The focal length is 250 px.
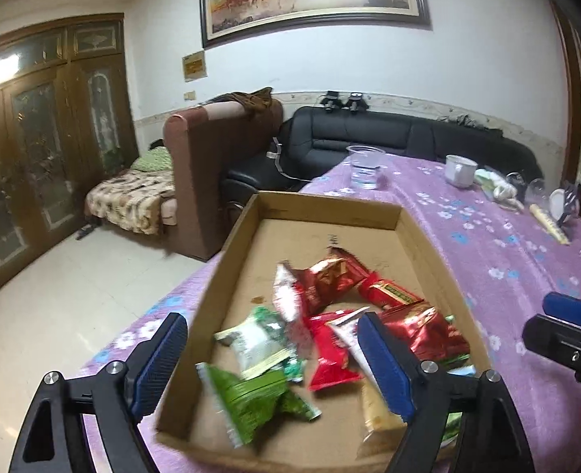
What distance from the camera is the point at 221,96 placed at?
1345mm

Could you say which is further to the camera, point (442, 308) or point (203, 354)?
point (442, 308)

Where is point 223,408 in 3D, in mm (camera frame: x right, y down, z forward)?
(-33, 88, 103)

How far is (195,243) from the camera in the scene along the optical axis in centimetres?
145.3

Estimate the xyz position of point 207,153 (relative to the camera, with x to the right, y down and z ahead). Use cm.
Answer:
(-43.6, -44.8, 123.7)

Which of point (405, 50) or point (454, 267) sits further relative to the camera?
point (405, 50)

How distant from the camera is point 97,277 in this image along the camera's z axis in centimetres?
138.6

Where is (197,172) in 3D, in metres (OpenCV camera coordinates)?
(-0.484, -0.341, 1.224)

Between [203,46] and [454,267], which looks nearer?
[454,267]

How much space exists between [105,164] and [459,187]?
3283 mm

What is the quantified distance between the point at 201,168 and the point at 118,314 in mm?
956

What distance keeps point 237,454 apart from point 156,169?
2504mm

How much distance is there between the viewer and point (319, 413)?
0.13 m

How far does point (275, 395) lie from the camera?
114 millimetres

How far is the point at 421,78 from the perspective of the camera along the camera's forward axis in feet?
4.25

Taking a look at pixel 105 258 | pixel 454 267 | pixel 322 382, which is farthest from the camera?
pixel 105 258

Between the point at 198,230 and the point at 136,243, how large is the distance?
0.79 m

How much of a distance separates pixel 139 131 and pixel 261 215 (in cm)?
324.5

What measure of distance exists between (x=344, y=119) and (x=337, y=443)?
166.8cm

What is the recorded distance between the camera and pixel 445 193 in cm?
46.7

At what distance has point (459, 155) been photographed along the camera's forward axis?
122.9cm

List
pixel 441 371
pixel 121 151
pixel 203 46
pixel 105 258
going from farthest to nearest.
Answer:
pixel 121 151, pixel 203 46, pixel 105 258, pixel 441 371

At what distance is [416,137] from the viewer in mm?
1314
